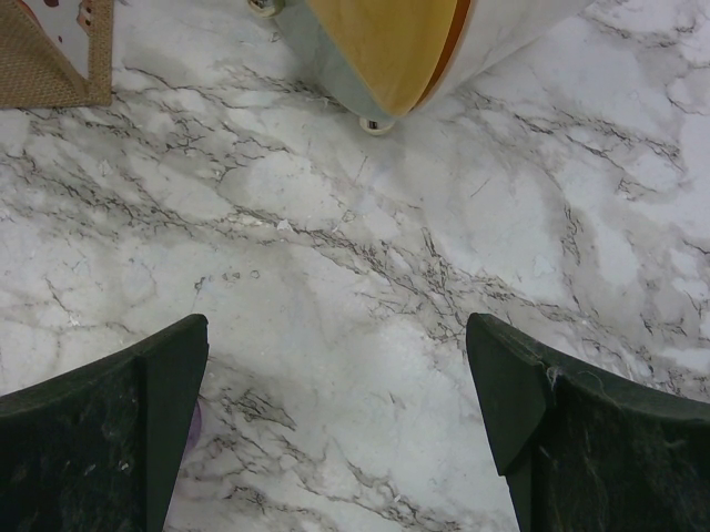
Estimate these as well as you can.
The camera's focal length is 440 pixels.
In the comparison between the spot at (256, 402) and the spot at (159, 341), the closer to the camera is the spot at (159, 341).
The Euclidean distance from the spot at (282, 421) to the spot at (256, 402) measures two centimetres.
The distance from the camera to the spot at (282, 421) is twenty-eight centimetres.
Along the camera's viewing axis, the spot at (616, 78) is thirty-two centimetres out.
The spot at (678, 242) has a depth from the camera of thirty-one centimetres.
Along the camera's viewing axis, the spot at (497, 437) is twelve centimetres out.
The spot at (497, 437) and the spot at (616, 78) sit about thirty-one centimetres from each other.
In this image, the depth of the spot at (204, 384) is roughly twenty-seven centimetres.
